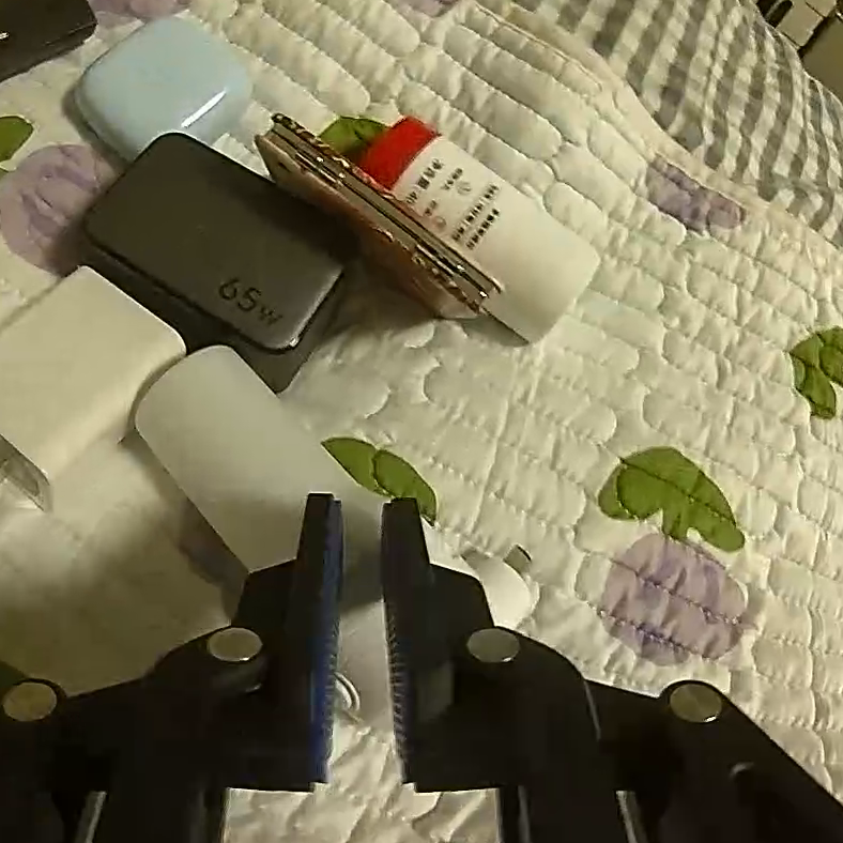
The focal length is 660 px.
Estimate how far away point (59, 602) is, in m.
0.132
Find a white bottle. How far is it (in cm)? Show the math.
Location: (540, 266)
Endpoints: (371, 142), (571, 304)
Size in pixels = √((571 − 371)² + (304 − 142)²) = 257 px
True size ≈ 7.5 cm
Depth = focal length × true size / size in pixels = 660 × 7.5 / 257 = 19.3 cm
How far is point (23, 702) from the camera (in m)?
0.064
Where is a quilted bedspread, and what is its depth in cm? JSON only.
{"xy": [761, 474], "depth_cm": 17.9}
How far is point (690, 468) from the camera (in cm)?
17.9
